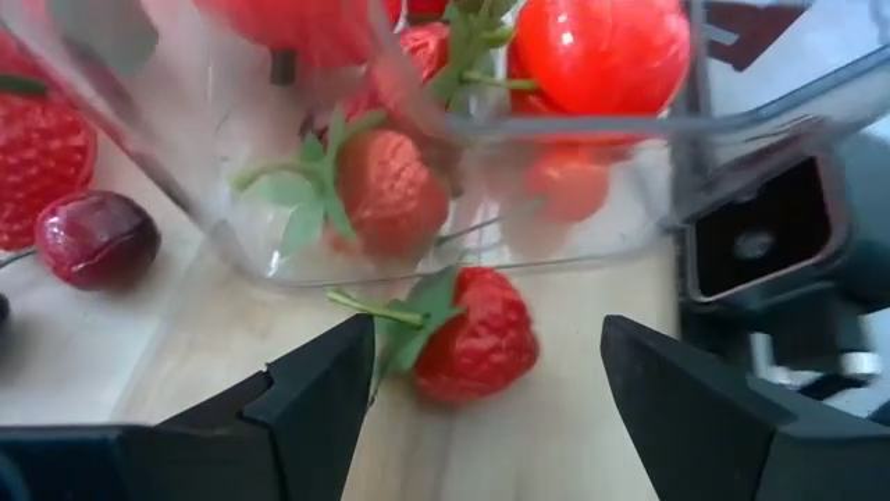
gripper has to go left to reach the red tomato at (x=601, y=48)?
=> No.
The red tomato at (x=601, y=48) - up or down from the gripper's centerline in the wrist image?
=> up
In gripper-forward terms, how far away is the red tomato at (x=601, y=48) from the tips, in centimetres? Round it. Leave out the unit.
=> 4
